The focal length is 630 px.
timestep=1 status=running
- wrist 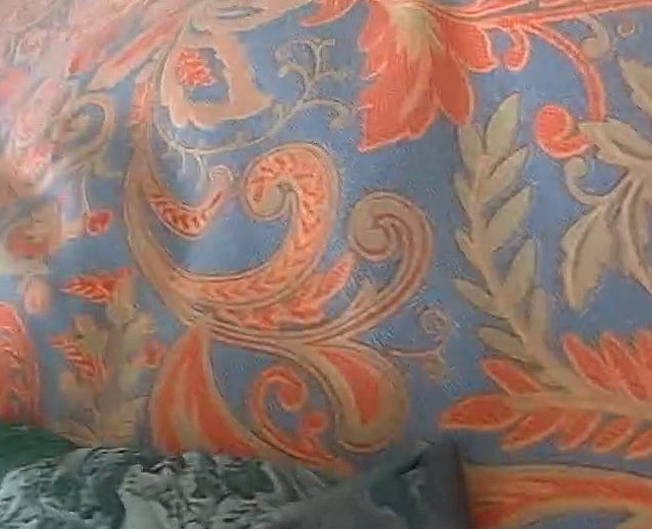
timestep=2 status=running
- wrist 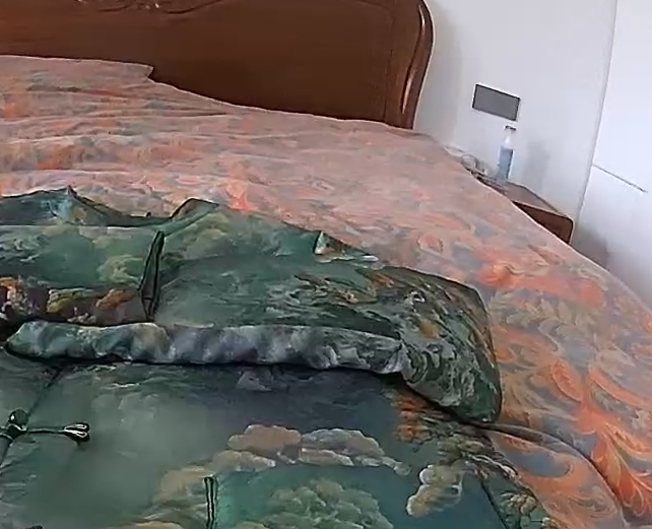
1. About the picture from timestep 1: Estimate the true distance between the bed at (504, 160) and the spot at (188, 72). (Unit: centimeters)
12.8
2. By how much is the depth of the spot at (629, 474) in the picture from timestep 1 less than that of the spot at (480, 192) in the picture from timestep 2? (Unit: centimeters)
103.4
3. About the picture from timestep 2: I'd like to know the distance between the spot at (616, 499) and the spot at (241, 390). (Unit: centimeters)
25.3
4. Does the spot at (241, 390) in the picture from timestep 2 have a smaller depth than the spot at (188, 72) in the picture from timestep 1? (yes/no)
no
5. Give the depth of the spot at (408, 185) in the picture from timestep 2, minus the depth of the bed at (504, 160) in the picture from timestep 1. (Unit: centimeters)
89.4
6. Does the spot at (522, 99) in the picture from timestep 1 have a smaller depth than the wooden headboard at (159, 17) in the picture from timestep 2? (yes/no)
yes
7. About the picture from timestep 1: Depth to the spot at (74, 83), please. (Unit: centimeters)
28.2
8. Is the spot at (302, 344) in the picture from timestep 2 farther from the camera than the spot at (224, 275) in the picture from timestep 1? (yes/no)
yes
